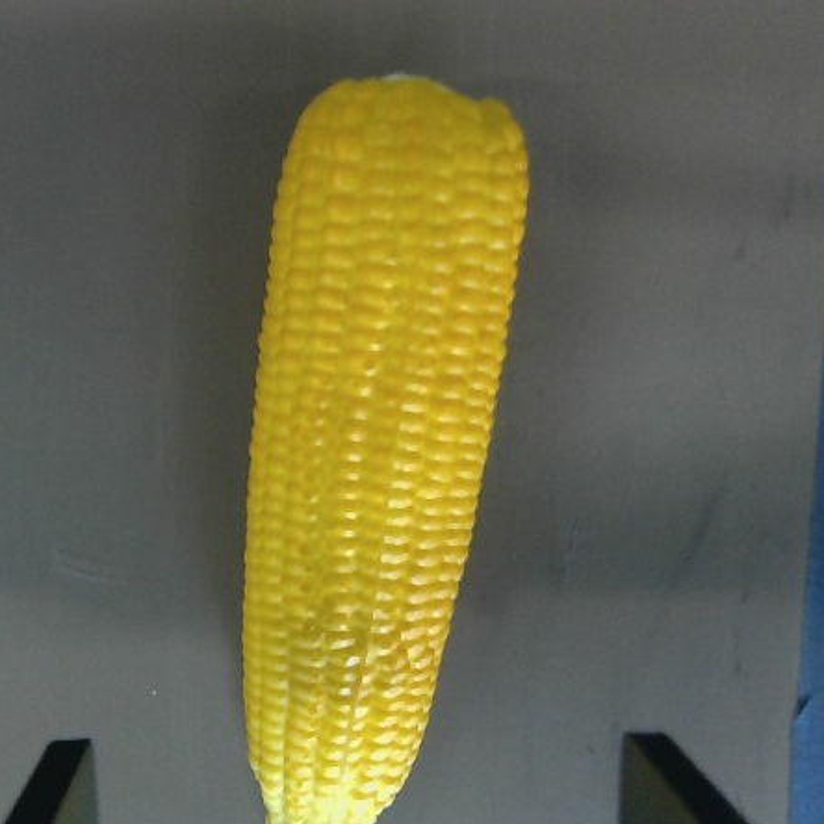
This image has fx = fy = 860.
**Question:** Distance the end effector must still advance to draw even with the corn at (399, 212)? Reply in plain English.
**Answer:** About 0.8 centimeters along the axis.

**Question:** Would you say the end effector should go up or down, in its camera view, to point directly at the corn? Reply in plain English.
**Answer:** It has to go up to point at the corn.

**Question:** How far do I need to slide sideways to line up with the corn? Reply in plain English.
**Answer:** Roughly 0.9 centimeters right.

